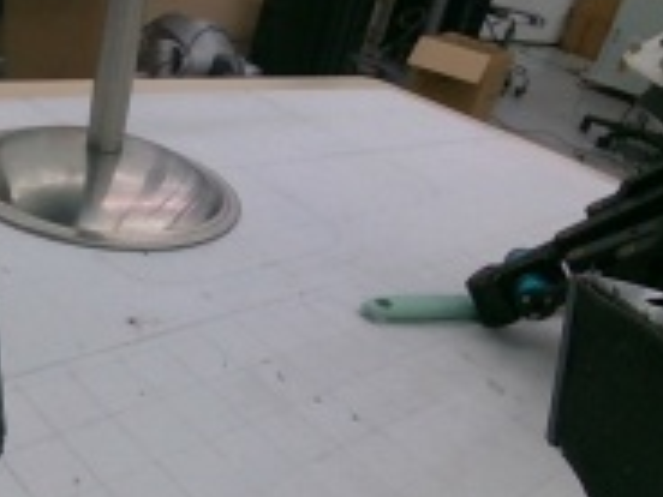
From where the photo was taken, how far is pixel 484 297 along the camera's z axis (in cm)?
36.4

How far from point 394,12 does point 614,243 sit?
361.5cm

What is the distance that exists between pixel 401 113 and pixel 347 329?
16.04 inches

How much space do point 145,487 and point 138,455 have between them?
0.01 meters

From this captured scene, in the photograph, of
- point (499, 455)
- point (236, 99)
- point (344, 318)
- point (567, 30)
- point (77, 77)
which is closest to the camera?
point (499, 455)

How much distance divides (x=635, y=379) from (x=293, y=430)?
7.15 inches

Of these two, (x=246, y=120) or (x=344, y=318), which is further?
(x=246, y=120)

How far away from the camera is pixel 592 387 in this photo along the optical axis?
0.326 feet

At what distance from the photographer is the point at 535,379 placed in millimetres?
339

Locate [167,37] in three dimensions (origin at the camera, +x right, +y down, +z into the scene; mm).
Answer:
(-544, -698, 2563)

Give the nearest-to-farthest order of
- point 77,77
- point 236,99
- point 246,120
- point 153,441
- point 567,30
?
point 153,441 → point 246,120 → point 236,99 → point 77,77 → point 567,30

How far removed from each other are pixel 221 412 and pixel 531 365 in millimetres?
151

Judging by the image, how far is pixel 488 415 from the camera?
0.30 metres

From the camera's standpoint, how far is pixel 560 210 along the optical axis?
566 mm

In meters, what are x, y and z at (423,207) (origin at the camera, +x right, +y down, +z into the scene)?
(0.054, -0.025, 0.496)

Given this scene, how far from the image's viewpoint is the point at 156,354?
0.27 m

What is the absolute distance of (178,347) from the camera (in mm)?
283

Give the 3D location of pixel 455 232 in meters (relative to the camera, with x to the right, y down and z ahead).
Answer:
(0.070, -0.009, 0.472)

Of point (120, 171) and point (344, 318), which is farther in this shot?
point (120, 171)

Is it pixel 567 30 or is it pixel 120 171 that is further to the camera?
pixel 567 30

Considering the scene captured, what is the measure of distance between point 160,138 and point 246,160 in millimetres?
56

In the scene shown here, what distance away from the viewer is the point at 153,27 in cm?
263.2

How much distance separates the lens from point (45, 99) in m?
0.50
